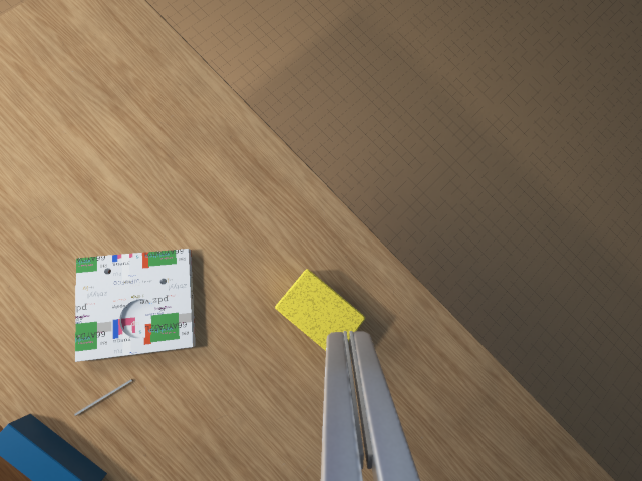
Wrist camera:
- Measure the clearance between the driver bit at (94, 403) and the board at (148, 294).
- ~3.0 cm.
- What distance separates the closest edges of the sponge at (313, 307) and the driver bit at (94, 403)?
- ~19.6 cm.
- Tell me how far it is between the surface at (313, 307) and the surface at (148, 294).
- ~21.2 cm.
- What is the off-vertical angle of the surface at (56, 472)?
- ~90 deg.
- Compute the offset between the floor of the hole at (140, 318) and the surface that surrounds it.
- ~0.5 cm.
